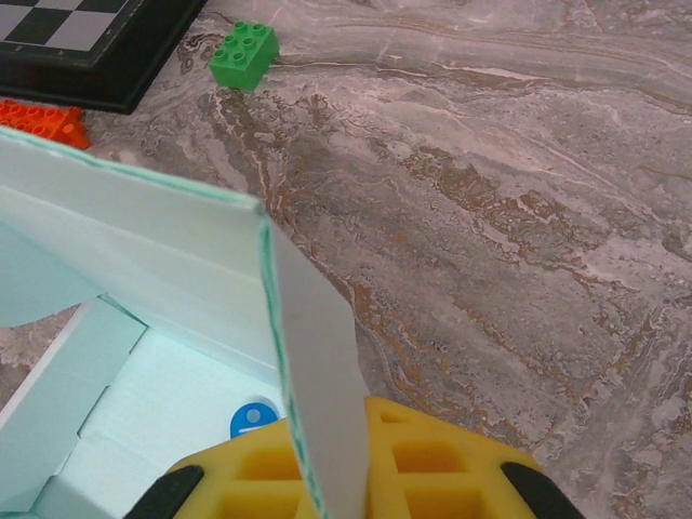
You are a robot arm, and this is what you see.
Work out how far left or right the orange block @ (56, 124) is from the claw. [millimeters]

left: 207 millimeters

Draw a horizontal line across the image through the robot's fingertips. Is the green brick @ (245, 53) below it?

no

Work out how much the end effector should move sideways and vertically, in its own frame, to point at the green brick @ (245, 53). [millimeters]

left: 74 millimeters and up: 78 millimeters

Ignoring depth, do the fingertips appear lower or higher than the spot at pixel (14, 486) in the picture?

higher

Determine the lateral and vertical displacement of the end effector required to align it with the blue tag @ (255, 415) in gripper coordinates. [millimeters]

left: 46 millimeters and down: 86 millimeters

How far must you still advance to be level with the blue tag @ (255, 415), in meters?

0.085 meters

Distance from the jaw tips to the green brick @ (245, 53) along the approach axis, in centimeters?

27.1 centimeters

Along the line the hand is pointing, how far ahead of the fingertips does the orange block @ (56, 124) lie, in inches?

9.5 inches

